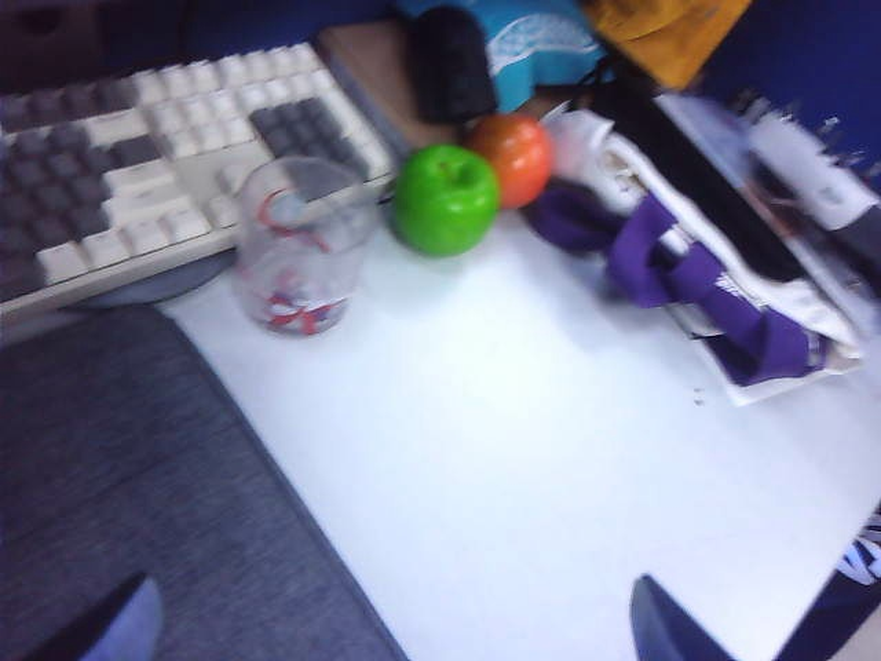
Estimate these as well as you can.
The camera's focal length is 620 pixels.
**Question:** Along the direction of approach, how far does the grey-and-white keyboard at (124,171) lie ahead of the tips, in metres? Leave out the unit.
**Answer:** 0.31

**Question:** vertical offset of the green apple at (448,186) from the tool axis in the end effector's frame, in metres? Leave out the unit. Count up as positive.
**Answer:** -0.04

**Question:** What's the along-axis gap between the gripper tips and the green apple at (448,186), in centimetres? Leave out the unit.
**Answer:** 37

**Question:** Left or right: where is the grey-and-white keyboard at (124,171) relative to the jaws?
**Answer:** left

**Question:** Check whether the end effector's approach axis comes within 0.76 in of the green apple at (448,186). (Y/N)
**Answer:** N

